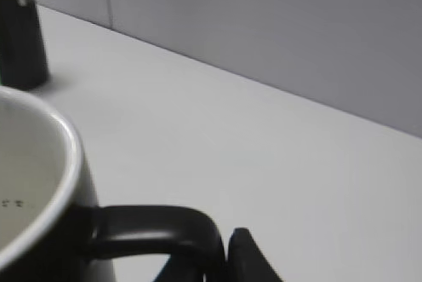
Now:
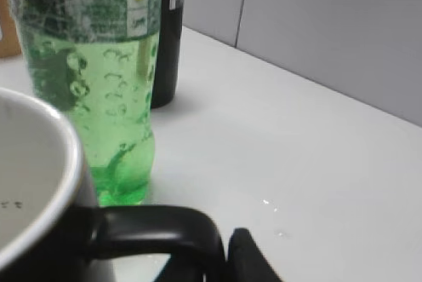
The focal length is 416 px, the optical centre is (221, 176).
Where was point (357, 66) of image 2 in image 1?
[202, 38]
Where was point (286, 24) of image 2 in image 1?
[146, 9]
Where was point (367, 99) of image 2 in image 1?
[215, 64]
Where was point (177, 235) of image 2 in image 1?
moved
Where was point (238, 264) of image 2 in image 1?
on the gripper
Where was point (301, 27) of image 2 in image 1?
[157, 11]
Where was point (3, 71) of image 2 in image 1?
out of view
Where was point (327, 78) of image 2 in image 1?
[184, 51]
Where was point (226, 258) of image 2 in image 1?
on the gripper
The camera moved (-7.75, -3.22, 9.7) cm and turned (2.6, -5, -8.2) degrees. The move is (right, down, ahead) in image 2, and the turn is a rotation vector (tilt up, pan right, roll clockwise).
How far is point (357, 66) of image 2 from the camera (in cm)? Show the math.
Same point in image 1: (202, 38)
Lens distortion: small
Without the rotation = (202, 38) rotated by (-2.6, 5, 8.2) degrees = (257, 60)
Disparity in x = 257 - 357 = -100 px
Pixels from centre = 257 - 221 = 36 px
Depth = (focal length * move right - pixels from centre * move ahead) / disparity = (416 * (-7.75) - 36 * 9.7) / (-100) = (-3224 - 349.2) / (-100) = -3573.2 / (-100) = 35.7 cm
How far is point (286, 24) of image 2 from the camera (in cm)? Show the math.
Same point in image 1: (146, 9)
Lens distortion: small
Without the rotation = (146, 9) rotated by (-2.6, 5, 8.2) degrees = (206, 26)
Disparity in x = 206 - 286 = -80 px
Pixels from centre = 206 - 221 = -15 px
Depth = (focal length * move right - pixels from centre * move ahead) / disparity = (416 * (-7.75) - (-15) * 9.7) / (-80) = (-3224 - (-145.5)) / (-80) = -3078.5 / (-80) = 38.5 cm
